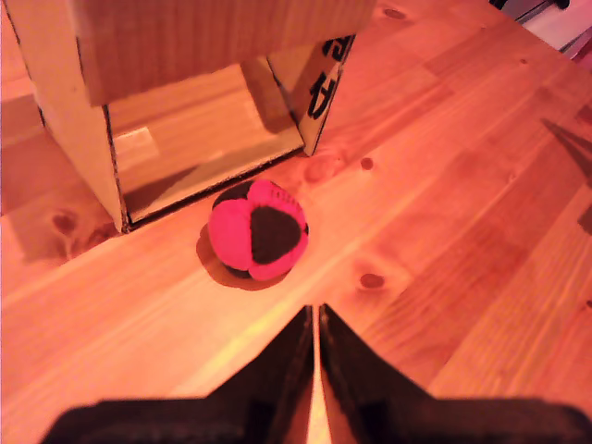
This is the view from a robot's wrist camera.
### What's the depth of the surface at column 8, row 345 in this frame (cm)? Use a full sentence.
The camera is separated from the surface at column 8, row 345 by 20.5 centimeters.

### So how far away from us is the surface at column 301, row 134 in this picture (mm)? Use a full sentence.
The surface at column 301, row 134 lies at roughly 314 millimeters from the camera.

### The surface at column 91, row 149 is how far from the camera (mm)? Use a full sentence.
The surface at column 91, row 149 has a depth from the camera of 213 millimeters.

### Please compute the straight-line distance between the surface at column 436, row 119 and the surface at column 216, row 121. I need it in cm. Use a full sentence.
The actual distance between the surface at column 436, row 119 and the surface at column 216, row 121 is close to 20.7 centimeters.

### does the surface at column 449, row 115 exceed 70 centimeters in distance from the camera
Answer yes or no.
no

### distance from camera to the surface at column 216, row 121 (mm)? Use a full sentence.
The camera is separated from the surface at column 216, row 121 by 275 millimeters.

